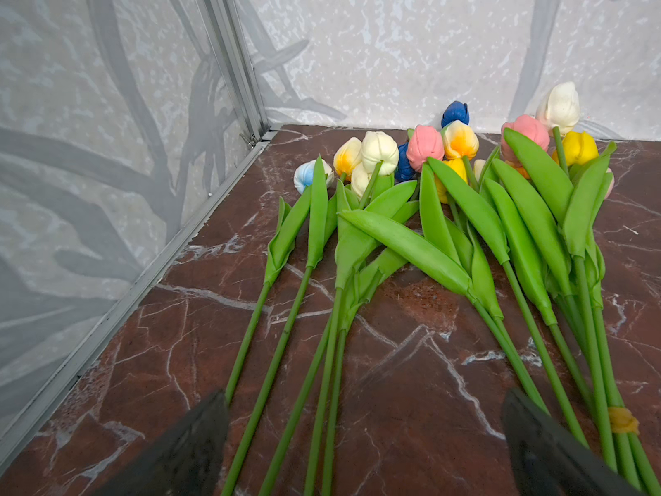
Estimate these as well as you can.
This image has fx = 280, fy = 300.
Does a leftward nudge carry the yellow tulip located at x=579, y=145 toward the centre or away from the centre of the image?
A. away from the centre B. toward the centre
B. toward the centre
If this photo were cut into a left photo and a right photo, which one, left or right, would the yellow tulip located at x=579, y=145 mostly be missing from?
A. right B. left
B. left
